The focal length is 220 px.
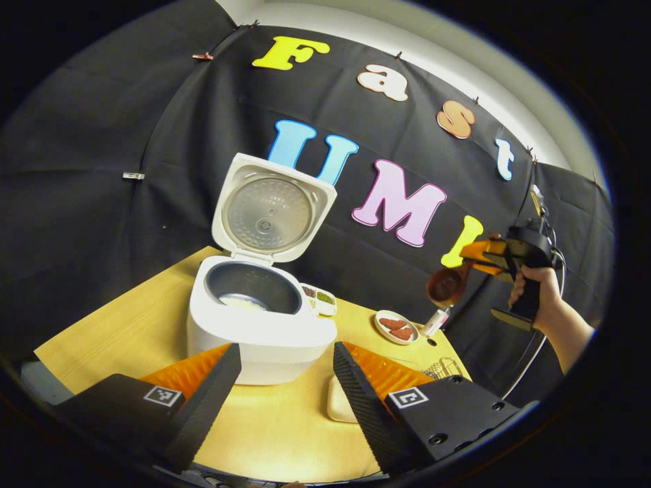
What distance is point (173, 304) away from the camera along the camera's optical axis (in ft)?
1.34

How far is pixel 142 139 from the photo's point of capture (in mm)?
506

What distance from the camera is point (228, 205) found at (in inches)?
16.19

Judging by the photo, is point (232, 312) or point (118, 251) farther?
point (118, 251)

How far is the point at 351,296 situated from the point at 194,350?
29.40 inches

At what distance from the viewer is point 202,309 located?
23.0cm

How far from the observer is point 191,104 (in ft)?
1.89

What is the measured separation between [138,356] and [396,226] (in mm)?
934

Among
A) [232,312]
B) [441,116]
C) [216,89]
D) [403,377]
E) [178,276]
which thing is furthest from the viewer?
[441,116]

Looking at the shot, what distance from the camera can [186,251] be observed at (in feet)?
2.52

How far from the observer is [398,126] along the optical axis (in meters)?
0.74

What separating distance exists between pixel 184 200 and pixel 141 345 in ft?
2.14

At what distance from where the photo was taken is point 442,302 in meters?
0.33

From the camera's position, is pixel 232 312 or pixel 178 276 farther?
pixel 178 276

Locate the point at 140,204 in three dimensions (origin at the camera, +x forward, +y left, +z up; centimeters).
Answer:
(62.4, 73.8, 19.4)

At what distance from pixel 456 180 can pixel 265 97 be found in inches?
35.82

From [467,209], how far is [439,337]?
69.2 cm

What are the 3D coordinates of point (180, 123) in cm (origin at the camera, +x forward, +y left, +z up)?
(58.9, 54.8, 56.9)

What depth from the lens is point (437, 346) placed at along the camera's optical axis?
737 millimetres

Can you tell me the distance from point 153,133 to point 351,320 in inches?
44.36

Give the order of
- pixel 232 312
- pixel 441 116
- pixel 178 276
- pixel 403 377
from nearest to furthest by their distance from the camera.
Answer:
pixel 403 377 → pixel 232 312 → pixel 178 276 → pixel 441 116

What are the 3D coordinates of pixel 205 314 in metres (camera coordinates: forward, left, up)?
(0.224, 0.145, -0.101)
